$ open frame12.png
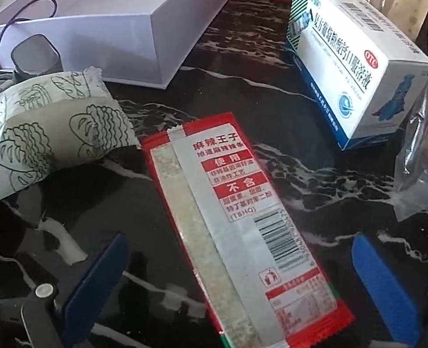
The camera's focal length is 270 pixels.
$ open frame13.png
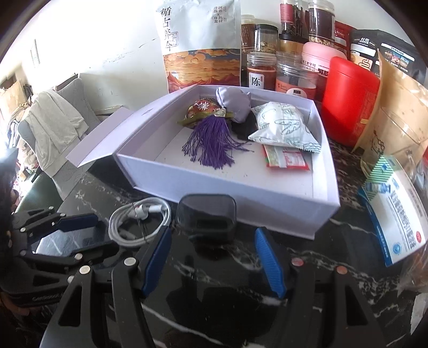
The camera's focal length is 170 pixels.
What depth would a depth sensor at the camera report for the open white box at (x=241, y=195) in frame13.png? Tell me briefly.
The open white box at (x=241, y=195) in frame13.png sits about 128 millimetres away.
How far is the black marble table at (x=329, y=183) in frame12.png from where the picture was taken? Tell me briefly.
Approximately 146 millimetres.
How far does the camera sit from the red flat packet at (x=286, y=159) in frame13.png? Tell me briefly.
Its depth is about 193 millimetres.
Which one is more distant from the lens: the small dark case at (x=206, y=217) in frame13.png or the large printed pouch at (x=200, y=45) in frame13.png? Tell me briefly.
I'd go with the large printed pouch.
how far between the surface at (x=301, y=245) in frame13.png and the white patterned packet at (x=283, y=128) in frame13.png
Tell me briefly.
~131 millimetres
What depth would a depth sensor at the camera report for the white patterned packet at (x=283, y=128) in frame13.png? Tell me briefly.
About 173 millimetres from the camera.
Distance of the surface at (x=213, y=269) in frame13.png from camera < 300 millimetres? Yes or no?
Yes.
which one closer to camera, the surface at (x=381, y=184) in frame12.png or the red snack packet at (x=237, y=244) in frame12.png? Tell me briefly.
The red snack packet at (x=237, y=244) in frame12.png.
